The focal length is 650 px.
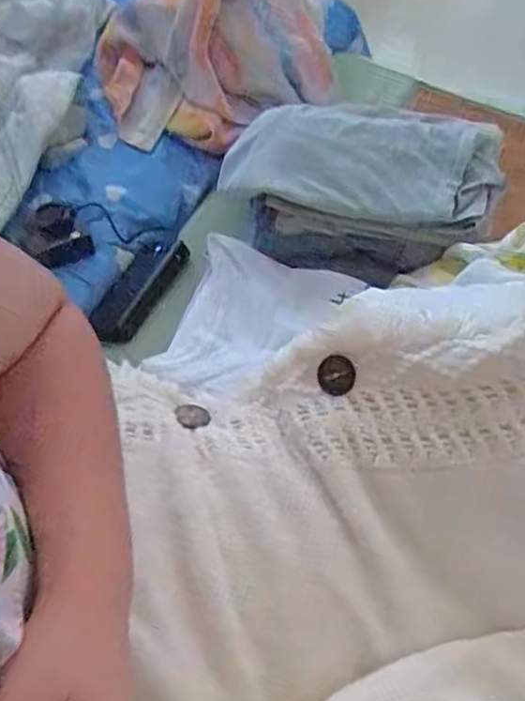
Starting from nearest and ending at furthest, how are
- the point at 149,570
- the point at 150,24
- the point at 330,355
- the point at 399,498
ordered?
the point at 149,570 < the point at 399,498 < the point at 330,355 < the point at 150,24

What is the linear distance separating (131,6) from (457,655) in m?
1.044

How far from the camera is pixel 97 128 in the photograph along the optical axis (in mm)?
966

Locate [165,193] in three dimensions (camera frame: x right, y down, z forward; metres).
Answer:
(-0.136, -0.218, 0.925)

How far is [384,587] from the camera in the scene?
1.416ft

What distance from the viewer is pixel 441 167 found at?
0.734 m

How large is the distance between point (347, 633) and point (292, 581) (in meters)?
0.049

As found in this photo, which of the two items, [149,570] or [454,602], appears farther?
[454,602]

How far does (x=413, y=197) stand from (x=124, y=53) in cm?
56.9

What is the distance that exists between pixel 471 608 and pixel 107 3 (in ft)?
3.432

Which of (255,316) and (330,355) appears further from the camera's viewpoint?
(255,316)

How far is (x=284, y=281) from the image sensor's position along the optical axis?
764mm

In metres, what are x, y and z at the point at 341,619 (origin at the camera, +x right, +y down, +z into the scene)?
(0.052, 0.176, 0.417)

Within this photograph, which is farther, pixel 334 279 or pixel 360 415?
pixel 334 279

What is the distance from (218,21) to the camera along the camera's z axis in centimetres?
97.4

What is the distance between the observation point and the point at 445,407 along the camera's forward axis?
437mm

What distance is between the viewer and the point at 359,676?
0.403m

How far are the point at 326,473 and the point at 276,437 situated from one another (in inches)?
2.13

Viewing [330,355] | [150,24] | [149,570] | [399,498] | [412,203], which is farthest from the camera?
[150,24]

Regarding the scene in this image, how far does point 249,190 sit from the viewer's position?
2.488 ft

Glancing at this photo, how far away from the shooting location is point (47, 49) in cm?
107.5

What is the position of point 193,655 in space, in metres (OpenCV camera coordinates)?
(-0.041, 0.180, 0.375)

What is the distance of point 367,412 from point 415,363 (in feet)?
0.159
